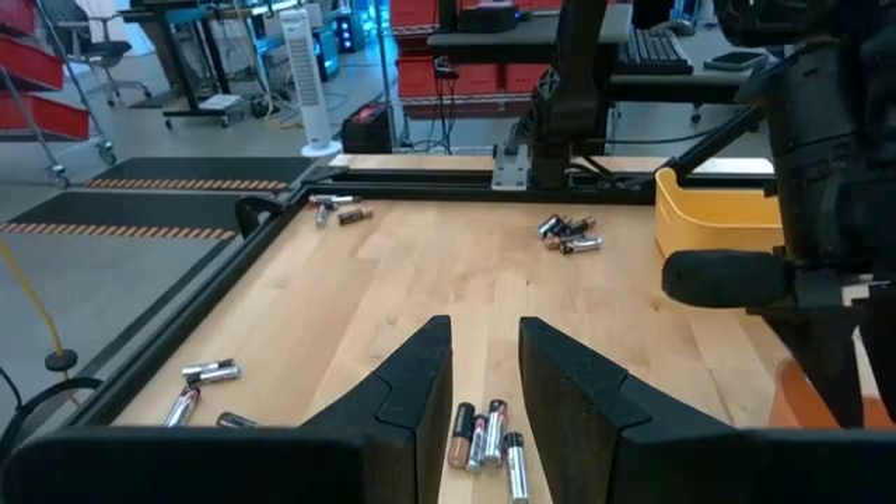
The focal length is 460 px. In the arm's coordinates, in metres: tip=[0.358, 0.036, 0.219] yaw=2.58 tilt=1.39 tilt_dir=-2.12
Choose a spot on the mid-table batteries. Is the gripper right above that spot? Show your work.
Mid-table batteries: pixel (479, 434)
Where the gripper would land: below the image
Error right in the image ≈ -0.006 m
Error up in the image ≈ 0.138 m
Image right, in the arm's axes = (cos(yaw), sin(yaw)) = (cos(2.58), sin(2.58)) = (-0.846, 0.533)
Image up, in the arm's axes = (-sin(yaw), cos(yaw)) = (-0.533, -0.846)
Move = error right × image right + error up × image up = -0.006 × (-0.846, 0.533) + 0.138 × (-0.533, -0.846) = (-0.068, -0.120) m
New position = tip + move = (0.358, 0.036) + (-0.068, -0.120) = (0.290, -0.084) m
Distance to move = √((-0.068)² + (-0.120)²) = 0.138 m
Lined up (within 0.02 m)? 0.138 ≥ 0.02, so no
